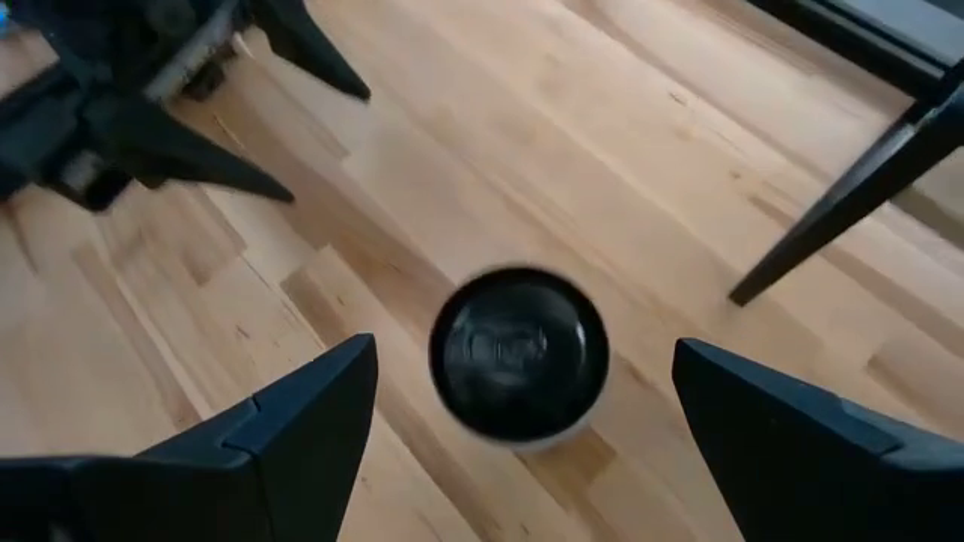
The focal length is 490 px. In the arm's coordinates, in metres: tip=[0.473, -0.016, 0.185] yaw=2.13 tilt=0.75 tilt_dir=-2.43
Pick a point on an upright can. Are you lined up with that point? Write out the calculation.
Upright can: pixel (518, 357)
Spot straight below the gripper: (545, 381)
Error right in the image: about -0.007 m
Error up in the image: about 0.007 m
Image right, in the arm's axes = (cos(yaw), sin(yaw)) = (cos(2.13), sin(2.13)) = (-0.531, 0.848)
Image up, in the arm's axes = (-sin(yaw), cos(yaw)) = (-0.848, -0.531)
Move = error right * image right + error up * image up = -0.007 * (-0.531, 0.848) + 0.007 * (-0.848, -0.531) = (-0.002, -0.010) m
Target = tip + move = (0.473, -0.016) + (-0.002, -0.010) = (0.471, -0.026) m
Length of the move = sqrt((-0.002)^2 + (-0.010)^2) = 0.010 m
Lined up (within 0.02 m)? 0.010 < 0.02, so yes
